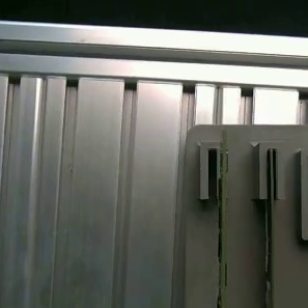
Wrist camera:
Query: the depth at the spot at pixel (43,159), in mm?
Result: Approx. 287 mm.
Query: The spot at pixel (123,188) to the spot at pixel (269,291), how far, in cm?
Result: Approx. 11.8 cm.
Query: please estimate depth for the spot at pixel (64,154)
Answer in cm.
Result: Approx. 28.7 cm.
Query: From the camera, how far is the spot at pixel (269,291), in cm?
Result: Approx. 24.1 cm.
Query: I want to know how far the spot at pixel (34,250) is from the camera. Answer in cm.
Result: Approx. 28.1 cm.
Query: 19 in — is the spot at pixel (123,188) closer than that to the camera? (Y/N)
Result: Y.
